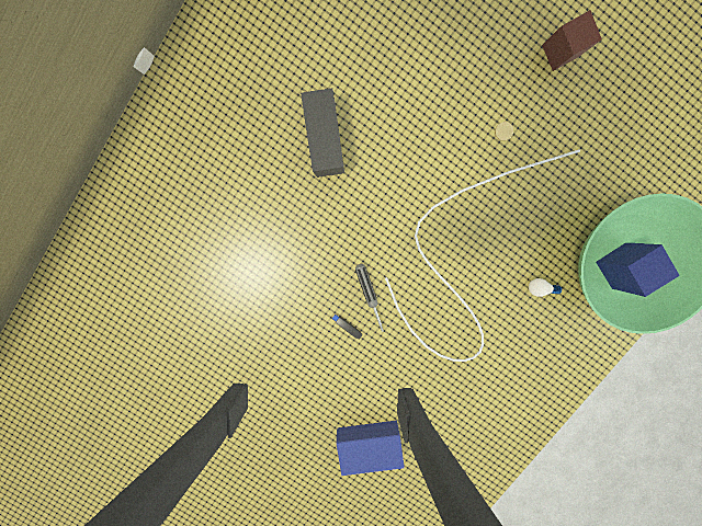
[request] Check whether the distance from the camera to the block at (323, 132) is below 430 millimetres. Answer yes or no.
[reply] Yes
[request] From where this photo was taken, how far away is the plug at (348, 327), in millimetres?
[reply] 389 millimetres
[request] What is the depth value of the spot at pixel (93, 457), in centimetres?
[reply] 42.6 centimetres
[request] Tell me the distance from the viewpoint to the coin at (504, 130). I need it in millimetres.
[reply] 358 millimetres
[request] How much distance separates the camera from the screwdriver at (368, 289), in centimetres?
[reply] 37.4 centimetres
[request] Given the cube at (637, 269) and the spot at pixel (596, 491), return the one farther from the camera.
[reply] The spot at pixel (596, 491)
